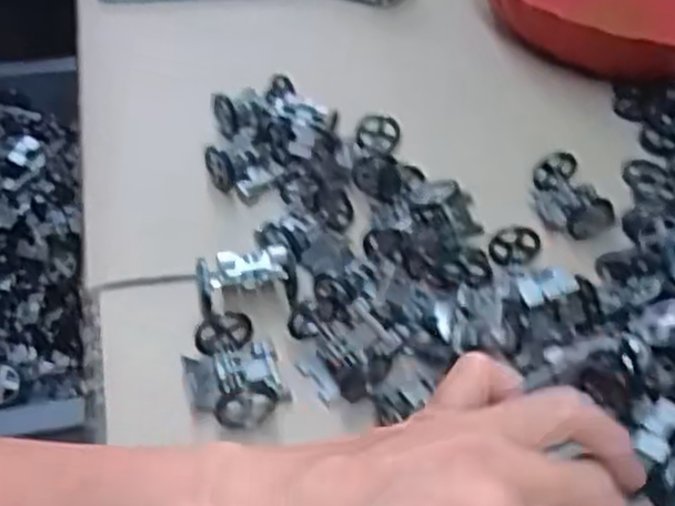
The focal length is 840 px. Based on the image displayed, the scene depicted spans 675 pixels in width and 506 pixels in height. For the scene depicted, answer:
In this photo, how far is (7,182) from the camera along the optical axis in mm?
655

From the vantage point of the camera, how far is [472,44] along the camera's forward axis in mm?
623

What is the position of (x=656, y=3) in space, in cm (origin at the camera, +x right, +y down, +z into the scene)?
(26.2, -20.5, 69.6)

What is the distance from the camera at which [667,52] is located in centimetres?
55.7

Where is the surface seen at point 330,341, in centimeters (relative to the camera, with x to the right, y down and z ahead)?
(-0.3, 4.0, 38.7)

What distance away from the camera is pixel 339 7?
2.168ft

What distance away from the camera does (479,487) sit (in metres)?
0.249

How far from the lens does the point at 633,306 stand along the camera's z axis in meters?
0.428

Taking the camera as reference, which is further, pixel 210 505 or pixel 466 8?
pixel 466 8

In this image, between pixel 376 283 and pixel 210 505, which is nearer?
pixel 210 505

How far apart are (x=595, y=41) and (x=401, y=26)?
0.500 feet

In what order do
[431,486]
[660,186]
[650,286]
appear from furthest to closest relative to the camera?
[660,186] > [650,286] > [431,486]

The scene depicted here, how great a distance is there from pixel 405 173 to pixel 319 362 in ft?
0.428

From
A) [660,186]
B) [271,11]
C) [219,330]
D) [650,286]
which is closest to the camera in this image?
[219,330]

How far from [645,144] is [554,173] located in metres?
0.087

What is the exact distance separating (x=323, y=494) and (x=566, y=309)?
190 mm

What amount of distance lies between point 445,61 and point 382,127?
14.5cm

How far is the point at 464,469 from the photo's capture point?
25.4 centimetres

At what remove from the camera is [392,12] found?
653mm

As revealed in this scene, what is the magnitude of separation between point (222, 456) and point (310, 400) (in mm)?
110

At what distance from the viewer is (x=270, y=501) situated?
0.858 feet

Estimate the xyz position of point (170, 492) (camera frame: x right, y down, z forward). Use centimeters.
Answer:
(-5.3, 7.6, 26.8)

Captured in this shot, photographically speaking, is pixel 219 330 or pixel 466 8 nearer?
pixel 219 330
